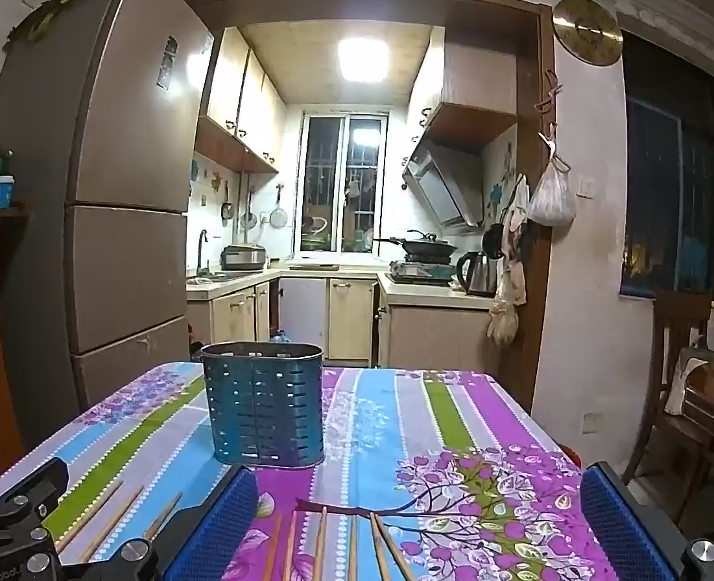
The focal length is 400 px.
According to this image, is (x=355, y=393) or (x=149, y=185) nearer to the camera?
(x=355, y=393)

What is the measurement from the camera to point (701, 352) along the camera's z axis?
124.5 cm

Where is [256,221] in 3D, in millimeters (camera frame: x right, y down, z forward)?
(-914, -638, 3512)

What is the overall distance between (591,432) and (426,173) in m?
1.907

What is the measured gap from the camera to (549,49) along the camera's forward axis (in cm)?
128.6

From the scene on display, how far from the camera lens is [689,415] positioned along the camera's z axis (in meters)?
0.664

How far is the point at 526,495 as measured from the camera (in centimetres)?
37.1

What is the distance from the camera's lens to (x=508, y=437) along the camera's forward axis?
0.522 m

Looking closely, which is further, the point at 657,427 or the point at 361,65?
the point at 361,65

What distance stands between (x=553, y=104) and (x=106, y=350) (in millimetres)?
1694

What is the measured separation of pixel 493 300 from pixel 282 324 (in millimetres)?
1994

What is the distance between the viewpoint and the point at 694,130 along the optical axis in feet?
4.559

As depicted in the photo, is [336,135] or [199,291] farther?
[336,135]

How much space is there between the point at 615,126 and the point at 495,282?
0.919 m

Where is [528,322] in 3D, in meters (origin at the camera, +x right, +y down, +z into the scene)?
(0.671, 0.115, 1.469)

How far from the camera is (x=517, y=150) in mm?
1588

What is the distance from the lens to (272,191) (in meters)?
3.503

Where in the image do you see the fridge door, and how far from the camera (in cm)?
(166, 63), 97.7 cm
